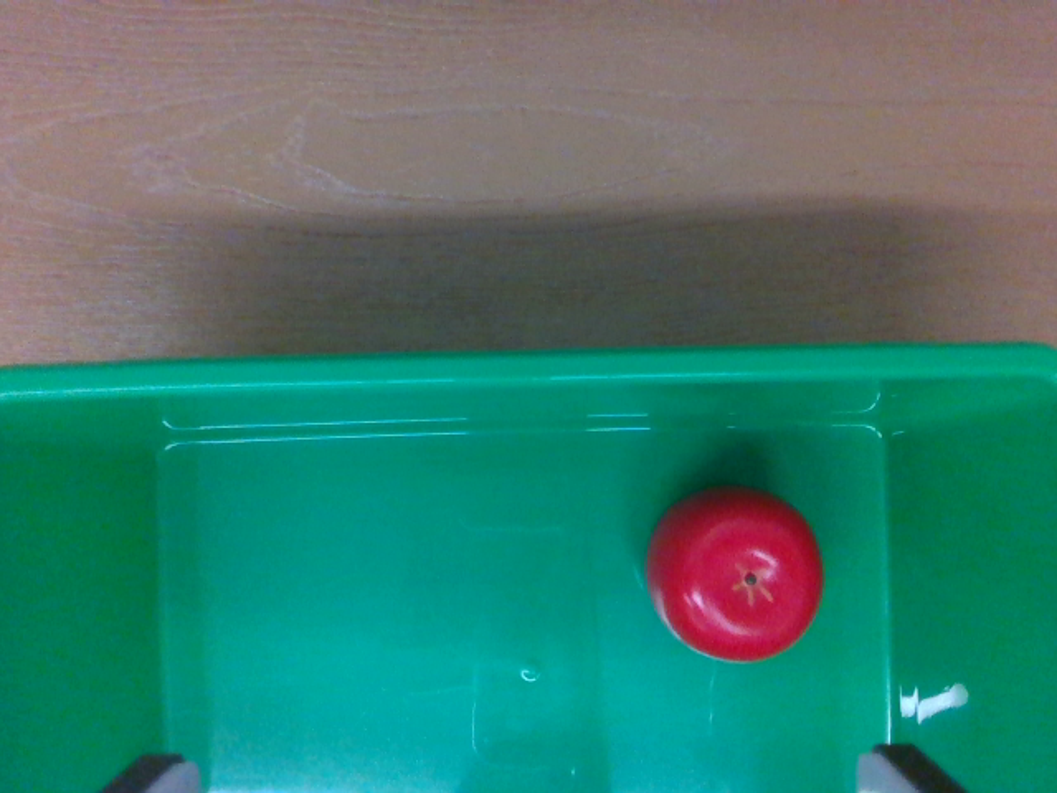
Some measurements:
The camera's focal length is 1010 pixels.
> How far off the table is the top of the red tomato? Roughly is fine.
~3 inches
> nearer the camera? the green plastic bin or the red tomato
The red tomato
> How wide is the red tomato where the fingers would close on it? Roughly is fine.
~3 inches
